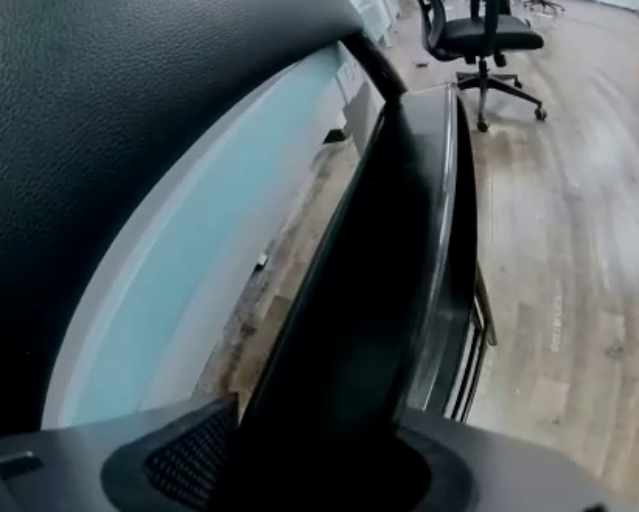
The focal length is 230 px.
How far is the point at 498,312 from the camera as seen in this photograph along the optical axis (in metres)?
0.653

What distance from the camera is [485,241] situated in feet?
2.599

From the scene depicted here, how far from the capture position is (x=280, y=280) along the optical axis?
1087 millimetres

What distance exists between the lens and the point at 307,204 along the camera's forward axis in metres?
1.306

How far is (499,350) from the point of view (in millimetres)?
591

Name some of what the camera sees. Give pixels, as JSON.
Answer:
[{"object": "office chair", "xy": [476, 17]}, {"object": "dark panel", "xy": [367, 307]}]

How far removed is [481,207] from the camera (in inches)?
34.21

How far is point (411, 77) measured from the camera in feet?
5.264

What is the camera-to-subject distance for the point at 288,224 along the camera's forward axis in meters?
1.273

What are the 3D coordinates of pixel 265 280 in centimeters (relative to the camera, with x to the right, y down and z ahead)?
(-26.5, 12.0, 112.2)

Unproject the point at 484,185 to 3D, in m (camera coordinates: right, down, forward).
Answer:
(0.705, -0.308, 0.915)
